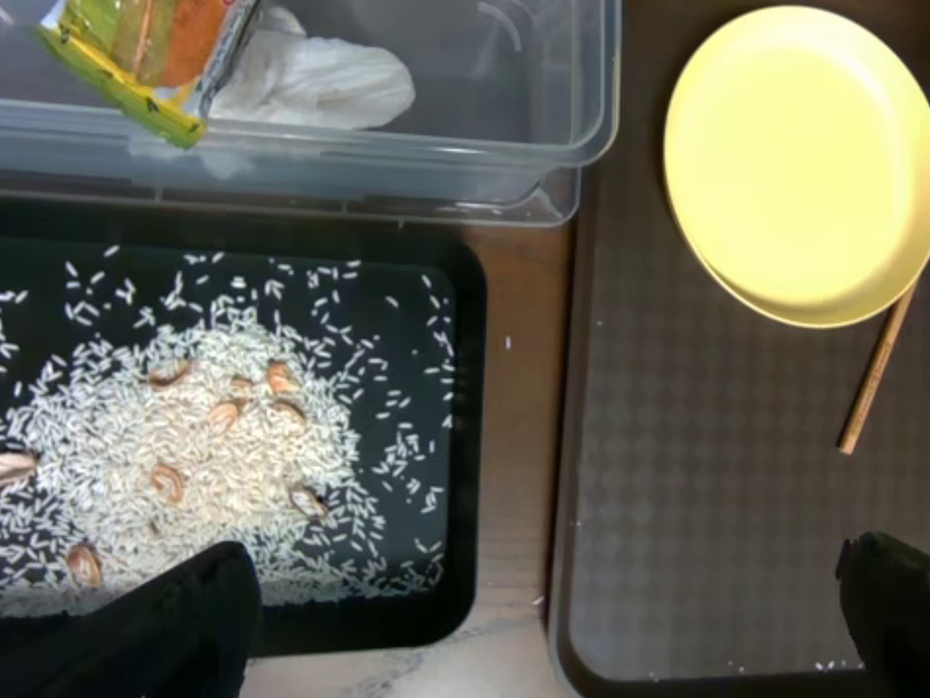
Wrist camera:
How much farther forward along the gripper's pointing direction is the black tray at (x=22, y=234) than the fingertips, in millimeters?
205

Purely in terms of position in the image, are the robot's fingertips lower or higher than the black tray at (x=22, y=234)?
lower

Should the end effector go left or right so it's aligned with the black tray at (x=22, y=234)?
left

